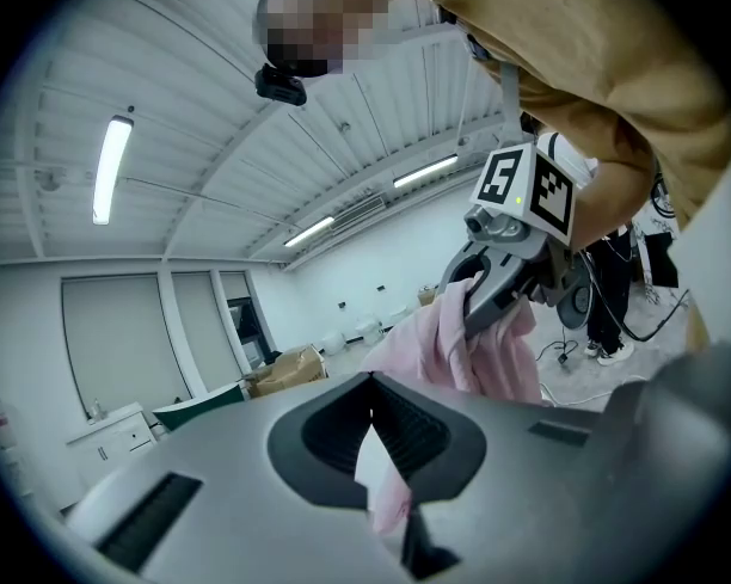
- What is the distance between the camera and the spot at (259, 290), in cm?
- about 373.5 cm
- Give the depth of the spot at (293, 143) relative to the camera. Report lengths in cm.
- about 161.4 cm
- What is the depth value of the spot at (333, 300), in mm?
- about 4683 mm
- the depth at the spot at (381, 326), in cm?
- about 420.5 cm
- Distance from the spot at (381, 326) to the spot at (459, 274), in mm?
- about 4109 mm
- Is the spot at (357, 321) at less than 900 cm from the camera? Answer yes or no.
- yes
